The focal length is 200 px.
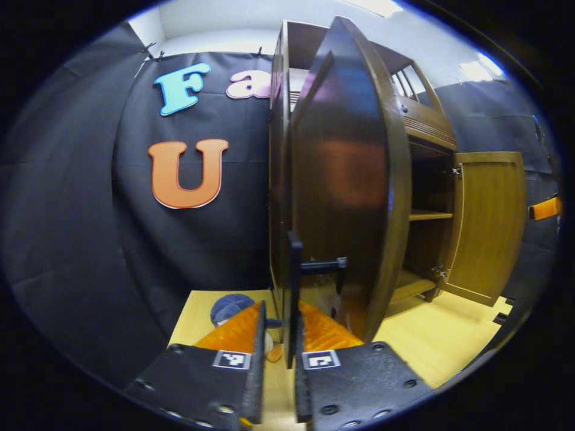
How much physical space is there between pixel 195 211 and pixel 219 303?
1.553 ft

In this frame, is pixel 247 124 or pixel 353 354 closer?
pixel 353 354

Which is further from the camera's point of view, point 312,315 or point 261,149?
point 261,149

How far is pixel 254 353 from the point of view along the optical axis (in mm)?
66

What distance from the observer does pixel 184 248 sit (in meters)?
0.653

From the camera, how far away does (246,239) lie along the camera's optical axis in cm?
73.1

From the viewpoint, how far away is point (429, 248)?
0.544 meters

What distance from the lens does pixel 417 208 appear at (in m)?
0.612

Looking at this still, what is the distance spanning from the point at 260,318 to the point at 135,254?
73.7 centimetres

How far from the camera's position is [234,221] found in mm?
711

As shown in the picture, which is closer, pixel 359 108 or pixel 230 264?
pixel 359 108

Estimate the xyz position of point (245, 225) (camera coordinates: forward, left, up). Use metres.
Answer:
(0.725, 0.163, -0.043)

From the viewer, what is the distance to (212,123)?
649mm

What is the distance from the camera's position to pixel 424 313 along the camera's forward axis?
0.439m

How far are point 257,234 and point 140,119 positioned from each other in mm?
745

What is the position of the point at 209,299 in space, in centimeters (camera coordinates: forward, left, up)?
(60.3, 28.6, -34.9)

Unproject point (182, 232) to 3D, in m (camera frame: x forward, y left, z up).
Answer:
(0.646, 0.397, -0.072)

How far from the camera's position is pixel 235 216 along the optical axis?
71.0 centimetres

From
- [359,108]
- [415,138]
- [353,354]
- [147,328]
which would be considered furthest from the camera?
[147,328]

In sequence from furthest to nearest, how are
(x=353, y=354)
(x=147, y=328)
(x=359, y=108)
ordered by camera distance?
(x=147, y=328) → (x=359, y=108) → (x=353, y=354)

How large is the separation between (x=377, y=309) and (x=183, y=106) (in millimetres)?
902

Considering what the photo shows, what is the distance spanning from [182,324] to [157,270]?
12.39 inches

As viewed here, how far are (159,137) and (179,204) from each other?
1.063 ft
